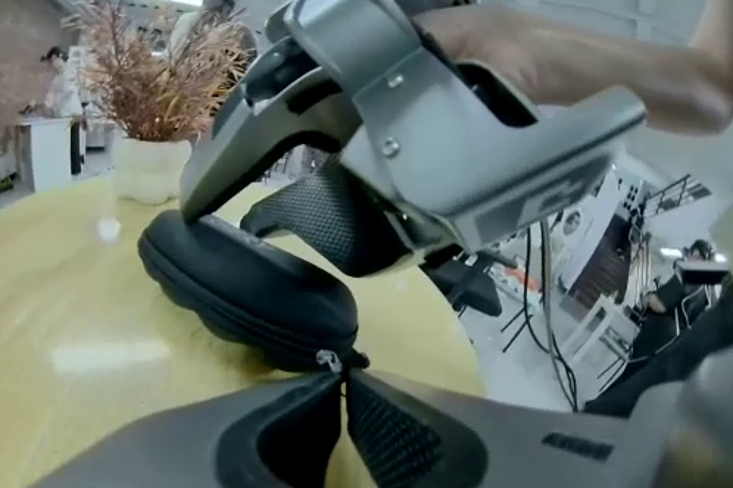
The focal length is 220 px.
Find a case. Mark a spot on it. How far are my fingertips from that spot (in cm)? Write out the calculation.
Where the fingertips would meet: at (357, 365), depth ≈ 11.0 cm
Case: at (239, 280), depth ≈ 9.9 cm
Forward = object depth - fingertip depth = 9.9 - 11.0 = -1.1 cm
Right of the fingertips ≈ -5.7 cm
Down from the fingertips ≈ -4.6 cm
Straight-line distance = √(forward² + right² + down²) = √((-1.1)² + (-5.7)² + (-4.6)²) = 7.4 cm
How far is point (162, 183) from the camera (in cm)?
22.2
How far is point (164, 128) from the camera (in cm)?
18.4
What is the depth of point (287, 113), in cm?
9.1
